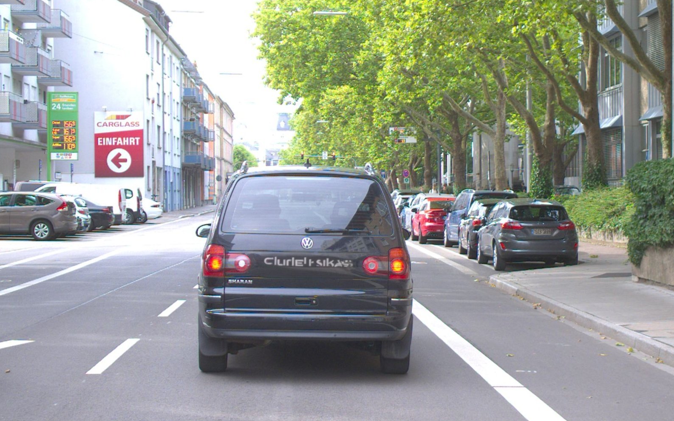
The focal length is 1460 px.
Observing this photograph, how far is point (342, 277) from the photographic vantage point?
10.9 m

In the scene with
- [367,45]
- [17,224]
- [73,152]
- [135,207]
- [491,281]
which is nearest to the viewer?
[491,281]

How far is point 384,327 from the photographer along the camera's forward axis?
10.8m

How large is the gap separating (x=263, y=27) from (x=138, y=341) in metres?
51.0

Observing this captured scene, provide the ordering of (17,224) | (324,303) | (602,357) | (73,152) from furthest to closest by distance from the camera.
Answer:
(73,152), (17,224), (602,357), (324,303)

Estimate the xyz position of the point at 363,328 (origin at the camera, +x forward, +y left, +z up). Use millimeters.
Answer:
(10903, -202, -874)

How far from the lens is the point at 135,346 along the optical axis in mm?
14202

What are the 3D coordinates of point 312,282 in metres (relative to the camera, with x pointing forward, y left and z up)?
(10.92, 0.18, -0.54)

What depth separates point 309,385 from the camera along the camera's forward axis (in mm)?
11327

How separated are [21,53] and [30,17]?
331 inches

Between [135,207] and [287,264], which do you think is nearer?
[287,264]

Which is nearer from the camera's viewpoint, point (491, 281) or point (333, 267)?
point (333, 267)

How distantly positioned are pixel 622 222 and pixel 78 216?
1943cm

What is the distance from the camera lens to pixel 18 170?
79605 millimetres

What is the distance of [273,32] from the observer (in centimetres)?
6509

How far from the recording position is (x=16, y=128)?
71.7m

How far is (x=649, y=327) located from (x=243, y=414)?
7260 mm

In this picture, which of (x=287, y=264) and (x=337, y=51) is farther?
(x=337, y=51)

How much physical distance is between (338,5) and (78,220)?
20069 mm

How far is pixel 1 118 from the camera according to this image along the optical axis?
67.2 meters

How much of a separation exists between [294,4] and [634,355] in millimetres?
52875

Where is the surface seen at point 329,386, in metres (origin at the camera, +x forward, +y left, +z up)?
(11.38, 0.05, -1.36)

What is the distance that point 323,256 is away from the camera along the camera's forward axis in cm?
1076
